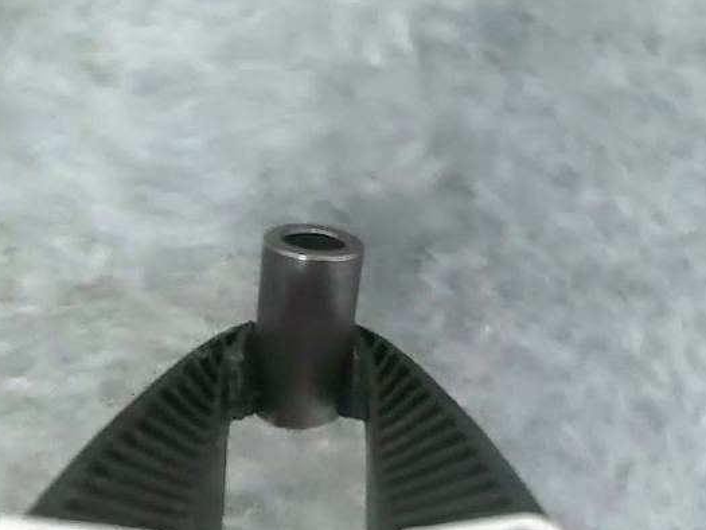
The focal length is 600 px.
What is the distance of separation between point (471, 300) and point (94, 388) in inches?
3.46

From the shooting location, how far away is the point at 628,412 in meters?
0.15

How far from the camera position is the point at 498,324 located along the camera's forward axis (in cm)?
14.3

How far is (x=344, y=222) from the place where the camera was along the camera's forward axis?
13.5 centimetres

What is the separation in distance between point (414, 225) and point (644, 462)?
8.4cm

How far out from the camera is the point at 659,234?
142mm

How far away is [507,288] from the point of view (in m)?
0.14

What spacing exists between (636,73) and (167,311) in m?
0.12

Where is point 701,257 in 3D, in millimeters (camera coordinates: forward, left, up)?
(144, -82, 2)

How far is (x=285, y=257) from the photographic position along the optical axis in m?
0.11

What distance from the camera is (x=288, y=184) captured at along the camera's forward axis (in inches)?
5.20

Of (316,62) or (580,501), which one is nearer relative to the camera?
(316,62)

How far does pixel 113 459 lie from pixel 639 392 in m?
0.12

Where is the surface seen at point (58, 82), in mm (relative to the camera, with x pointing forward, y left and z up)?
(124, 61, 38)

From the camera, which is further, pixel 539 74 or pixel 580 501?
pixel 580 501

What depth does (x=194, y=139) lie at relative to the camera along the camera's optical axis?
0.422 ft

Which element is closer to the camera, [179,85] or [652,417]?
[179,85]

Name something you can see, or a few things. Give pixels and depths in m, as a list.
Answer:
- dark sleeve [311, 280]: 0.110 m
